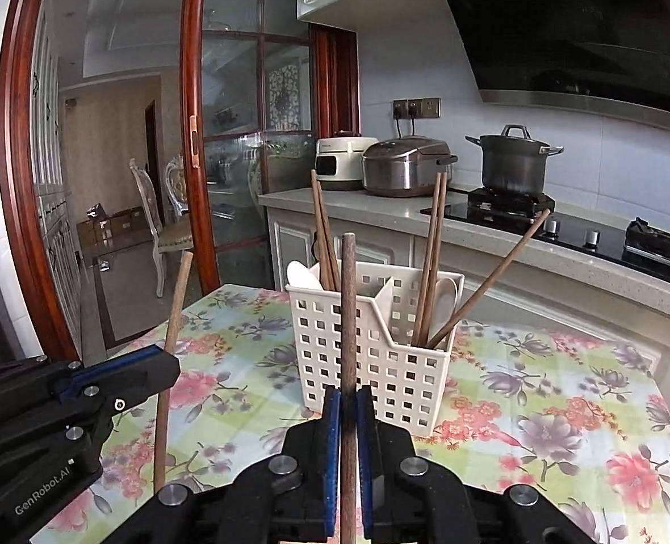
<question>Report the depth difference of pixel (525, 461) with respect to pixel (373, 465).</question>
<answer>191 mm.</answer>
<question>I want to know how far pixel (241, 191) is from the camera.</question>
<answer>1567 mm.</answer>
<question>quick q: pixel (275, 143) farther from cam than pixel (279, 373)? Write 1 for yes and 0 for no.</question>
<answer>1</answer>
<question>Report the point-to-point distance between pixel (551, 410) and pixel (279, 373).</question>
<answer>341 mm.</answer>
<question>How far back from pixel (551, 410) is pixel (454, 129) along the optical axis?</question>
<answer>972 mm.</answer>
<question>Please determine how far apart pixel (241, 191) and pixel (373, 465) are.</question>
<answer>1614 mm.</answer>
